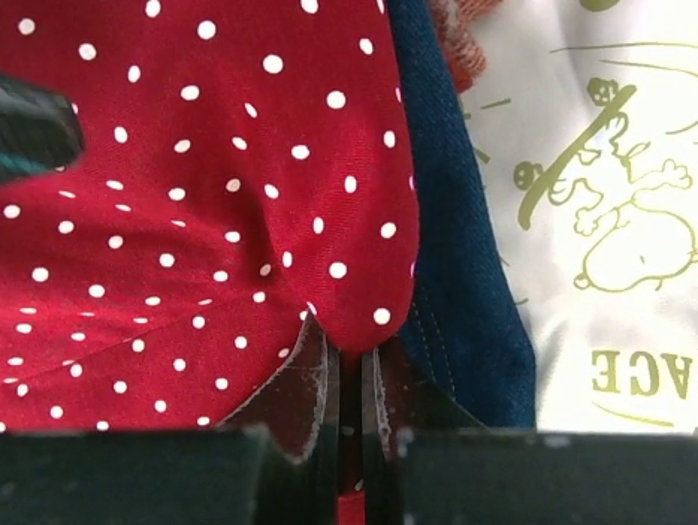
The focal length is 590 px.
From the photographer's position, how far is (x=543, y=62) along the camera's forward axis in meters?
0.153

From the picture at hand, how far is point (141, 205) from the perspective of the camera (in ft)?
0.423

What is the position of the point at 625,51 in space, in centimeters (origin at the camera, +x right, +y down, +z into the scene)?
(6.7, -5.1, 13.7)

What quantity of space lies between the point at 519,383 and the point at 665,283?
47 mm

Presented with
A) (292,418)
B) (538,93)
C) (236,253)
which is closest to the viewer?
(292,418)

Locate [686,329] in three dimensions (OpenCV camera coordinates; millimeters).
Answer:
(86, 17, 146)

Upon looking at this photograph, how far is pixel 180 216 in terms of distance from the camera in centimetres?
12.9

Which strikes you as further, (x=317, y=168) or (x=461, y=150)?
(x=461, y=150)

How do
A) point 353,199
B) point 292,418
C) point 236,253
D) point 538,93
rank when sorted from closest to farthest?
point 292,418, point 353,199, point 236,253, point 538,93

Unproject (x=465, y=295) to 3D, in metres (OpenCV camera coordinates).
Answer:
(0.031, 0.009, 0.158)

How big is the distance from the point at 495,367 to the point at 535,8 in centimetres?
9.7

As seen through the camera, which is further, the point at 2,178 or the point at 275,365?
the point at 275,365

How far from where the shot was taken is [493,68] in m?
0.159

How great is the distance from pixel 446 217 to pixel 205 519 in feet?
0.404

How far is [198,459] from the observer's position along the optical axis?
0.113 ft

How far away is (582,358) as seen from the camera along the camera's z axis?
158mm

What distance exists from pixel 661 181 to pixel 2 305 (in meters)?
0.162

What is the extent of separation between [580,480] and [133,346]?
13.9 centimetres

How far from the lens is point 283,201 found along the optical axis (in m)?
0.120

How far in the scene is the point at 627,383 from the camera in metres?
0.154

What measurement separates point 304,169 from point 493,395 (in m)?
0.089

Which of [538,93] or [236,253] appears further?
[538,93]

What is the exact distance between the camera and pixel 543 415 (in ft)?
0.532
